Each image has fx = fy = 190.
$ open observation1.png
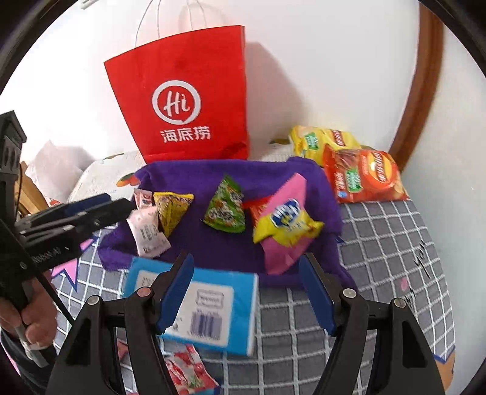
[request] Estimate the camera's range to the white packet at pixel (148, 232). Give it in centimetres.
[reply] About 24.1 centimeters
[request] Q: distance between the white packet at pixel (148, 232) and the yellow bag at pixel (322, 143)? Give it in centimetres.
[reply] About 35.9 centimeters
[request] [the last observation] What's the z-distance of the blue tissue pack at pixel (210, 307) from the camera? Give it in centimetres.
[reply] About 16.5 centimeters
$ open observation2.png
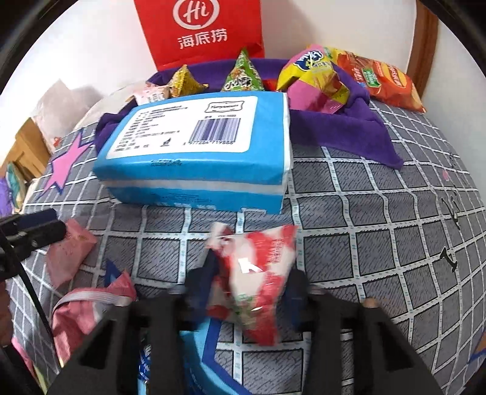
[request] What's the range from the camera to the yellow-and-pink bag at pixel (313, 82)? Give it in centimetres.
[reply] About 15.4 centimeters
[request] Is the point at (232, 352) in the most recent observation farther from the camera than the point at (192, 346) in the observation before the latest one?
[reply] No
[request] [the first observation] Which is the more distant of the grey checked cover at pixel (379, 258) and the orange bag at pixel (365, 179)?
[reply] The orange bag
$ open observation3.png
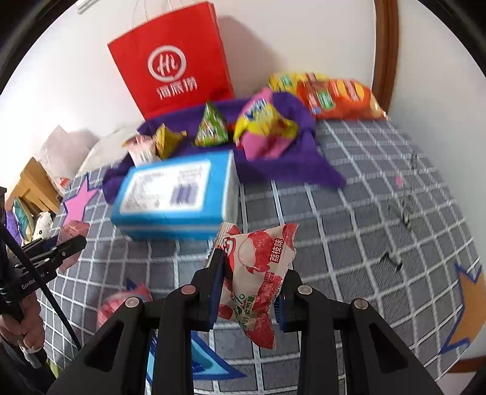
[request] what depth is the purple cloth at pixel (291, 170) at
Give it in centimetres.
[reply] About 22.8 centimeters
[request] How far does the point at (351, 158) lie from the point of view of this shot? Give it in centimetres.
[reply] About 25.3 centimeters
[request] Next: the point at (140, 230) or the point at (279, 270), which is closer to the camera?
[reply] The point at (279, 270)
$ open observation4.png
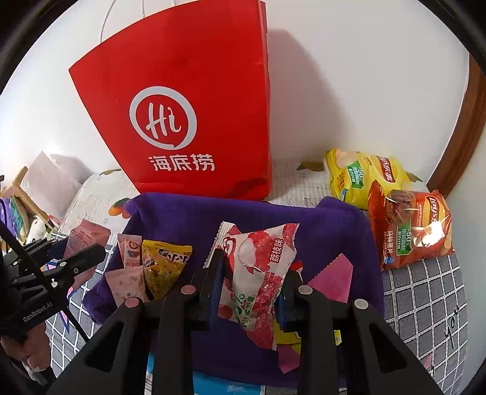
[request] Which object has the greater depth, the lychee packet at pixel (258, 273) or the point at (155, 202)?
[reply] The point at (155, 202)
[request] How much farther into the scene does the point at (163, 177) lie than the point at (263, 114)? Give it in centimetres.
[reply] About 8.5 centimeters
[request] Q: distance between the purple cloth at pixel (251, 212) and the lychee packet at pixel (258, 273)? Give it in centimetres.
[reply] About 15.8 centimeters
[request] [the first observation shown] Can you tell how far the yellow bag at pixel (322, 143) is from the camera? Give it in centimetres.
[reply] About 34.9 centimeters
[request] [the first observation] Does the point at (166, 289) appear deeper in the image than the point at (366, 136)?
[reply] No
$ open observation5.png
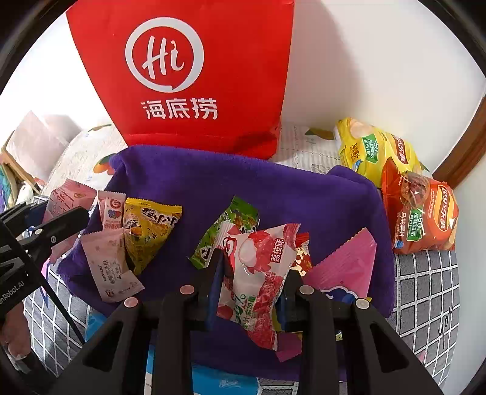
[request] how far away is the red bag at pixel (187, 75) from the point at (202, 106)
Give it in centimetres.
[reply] About 3.9 centimeters
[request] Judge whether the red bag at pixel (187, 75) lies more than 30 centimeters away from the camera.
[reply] No
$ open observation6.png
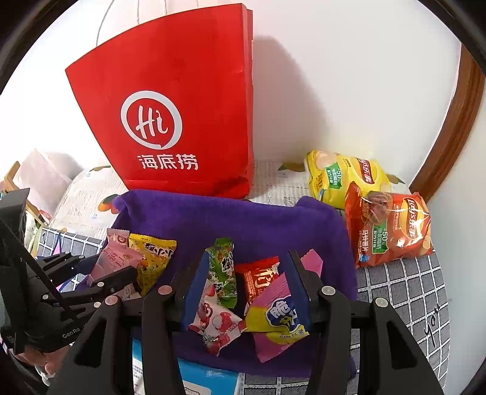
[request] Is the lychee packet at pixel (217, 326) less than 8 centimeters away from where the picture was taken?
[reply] No
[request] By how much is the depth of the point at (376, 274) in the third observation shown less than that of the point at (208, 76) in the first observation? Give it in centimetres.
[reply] 6.7 centimeters
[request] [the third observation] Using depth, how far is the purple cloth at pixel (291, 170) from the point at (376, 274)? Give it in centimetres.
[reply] About 16.2 centimeters
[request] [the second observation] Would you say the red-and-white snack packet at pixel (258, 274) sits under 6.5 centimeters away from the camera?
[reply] No
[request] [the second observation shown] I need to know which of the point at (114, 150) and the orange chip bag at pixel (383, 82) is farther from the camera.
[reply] The orange chip bag at pixel (383, 82)
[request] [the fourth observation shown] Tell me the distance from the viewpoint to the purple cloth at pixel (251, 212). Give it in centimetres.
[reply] About 24.5 centimeters
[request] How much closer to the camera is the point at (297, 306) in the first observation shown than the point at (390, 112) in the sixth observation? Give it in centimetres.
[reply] 3.6 centimeters
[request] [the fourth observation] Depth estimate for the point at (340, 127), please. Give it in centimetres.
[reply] About 28.5 centimeters
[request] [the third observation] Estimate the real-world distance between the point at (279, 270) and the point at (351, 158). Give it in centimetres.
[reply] About 24.6 centimeters
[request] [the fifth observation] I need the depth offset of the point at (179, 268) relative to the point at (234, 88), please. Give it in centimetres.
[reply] About 3.1 centimeters
